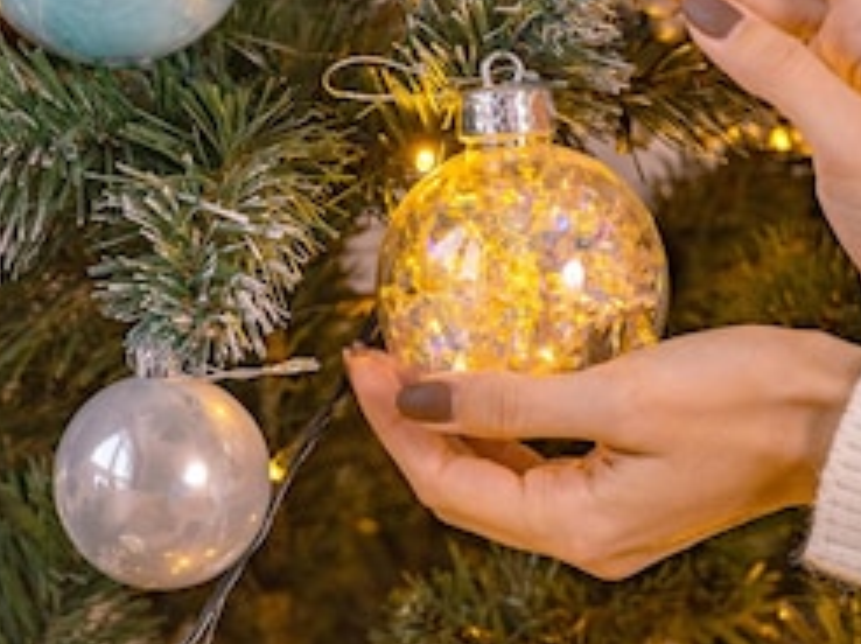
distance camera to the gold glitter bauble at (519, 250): 35.2 in
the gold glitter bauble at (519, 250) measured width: 2.9 in
